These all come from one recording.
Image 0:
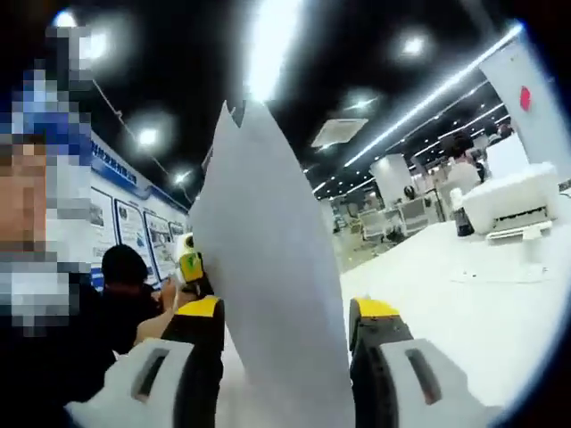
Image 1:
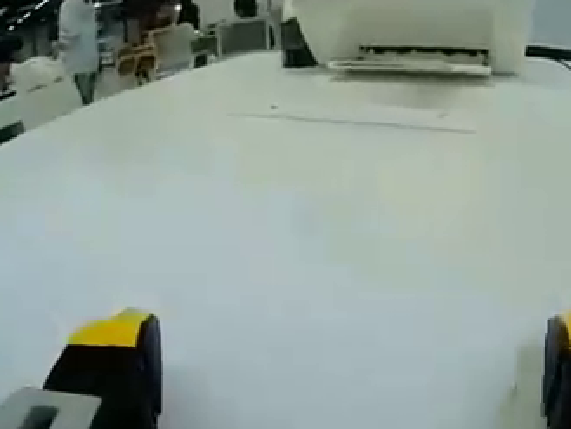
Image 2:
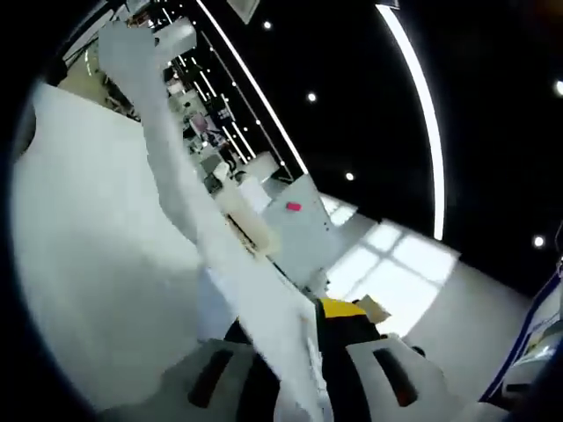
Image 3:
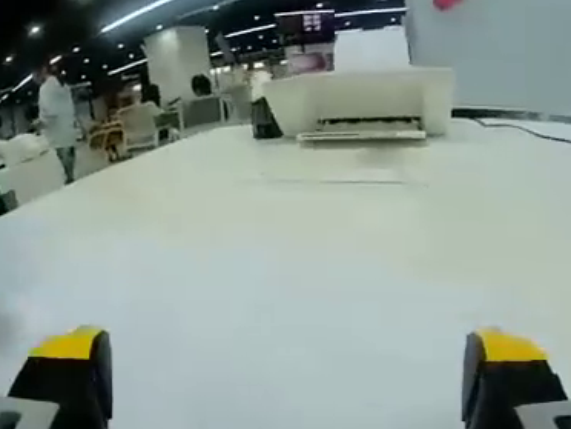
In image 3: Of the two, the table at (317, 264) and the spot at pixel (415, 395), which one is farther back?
the table at (317, 264)
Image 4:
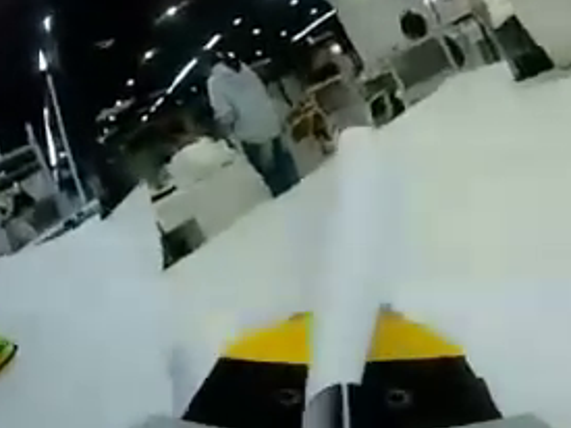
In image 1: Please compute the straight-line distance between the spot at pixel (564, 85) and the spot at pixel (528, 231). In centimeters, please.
about 42 centimeters
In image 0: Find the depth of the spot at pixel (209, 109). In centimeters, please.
about 206 centimeters
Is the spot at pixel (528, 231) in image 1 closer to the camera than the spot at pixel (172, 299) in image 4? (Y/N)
Y
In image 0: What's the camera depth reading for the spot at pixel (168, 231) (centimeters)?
about 295 centimeters
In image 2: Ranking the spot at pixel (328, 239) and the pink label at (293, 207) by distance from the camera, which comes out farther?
the spot at pixel (328, 239)
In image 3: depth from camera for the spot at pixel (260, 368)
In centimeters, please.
about 16 centimeters
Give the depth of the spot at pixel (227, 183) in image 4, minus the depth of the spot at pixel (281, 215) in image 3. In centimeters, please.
173 centimeters
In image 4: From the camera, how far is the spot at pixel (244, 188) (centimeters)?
about 211 centimeters
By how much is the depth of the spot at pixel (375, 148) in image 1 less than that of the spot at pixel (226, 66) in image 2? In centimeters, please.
330 centimeters
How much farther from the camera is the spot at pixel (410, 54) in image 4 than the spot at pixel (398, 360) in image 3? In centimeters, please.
241 centimeters
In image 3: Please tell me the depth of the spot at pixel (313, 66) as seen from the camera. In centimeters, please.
about 290 centimeters
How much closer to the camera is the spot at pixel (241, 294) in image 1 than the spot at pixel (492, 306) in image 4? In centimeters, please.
4 centimeters
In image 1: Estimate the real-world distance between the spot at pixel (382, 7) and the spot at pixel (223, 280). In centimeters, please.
about 54 centimeters
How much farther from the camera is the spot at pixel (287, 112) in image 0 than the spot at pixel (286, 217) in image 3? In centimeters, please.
218 centimeters
